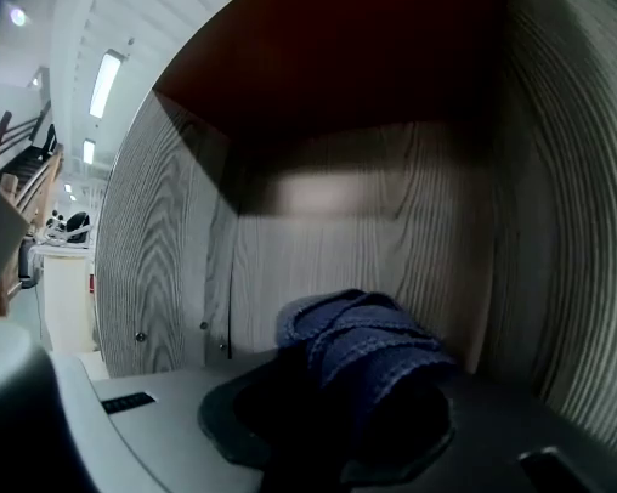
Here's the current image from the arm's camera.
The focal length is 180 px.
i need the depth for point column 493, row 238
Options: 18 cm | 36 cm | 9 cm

9 cm

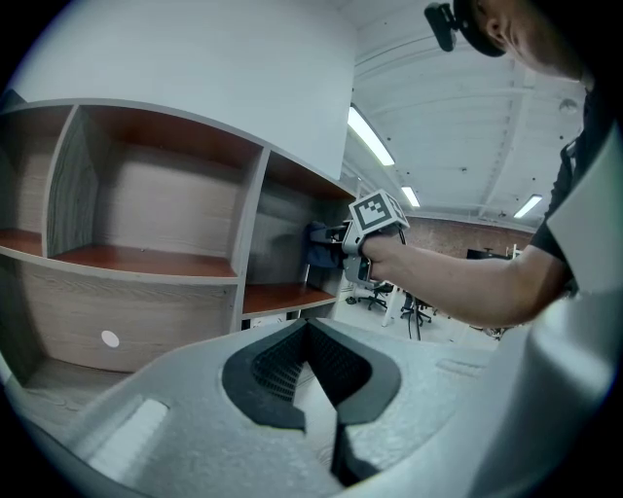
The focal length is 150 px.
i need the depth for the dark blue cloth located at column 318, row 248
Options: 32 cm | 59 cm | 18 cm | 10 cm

32 cm

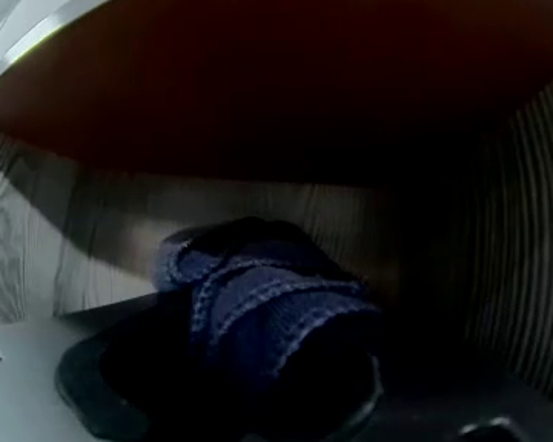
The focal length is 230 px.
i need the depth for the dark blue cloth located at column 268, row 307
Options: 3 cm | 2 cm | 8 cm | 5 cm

8 cm

